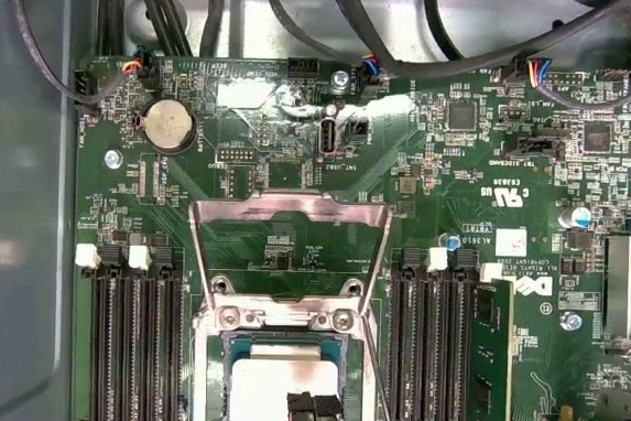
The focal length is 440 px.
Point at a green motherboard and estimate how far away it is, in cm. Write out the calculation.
Position in the image: (455, 206)
Endpoints: (76, 279), (605, 279)
Apparent span = 605 - 76 = 529 px
Real span ≈ 22.3 cm
Distance = focal length * real span / apparent span = 440 * 22.3 / 529 = 18.5 cm
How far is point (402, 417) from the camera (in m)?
0.181
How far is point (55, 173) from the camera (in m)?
0.172
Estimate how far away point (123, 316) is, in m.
0.180
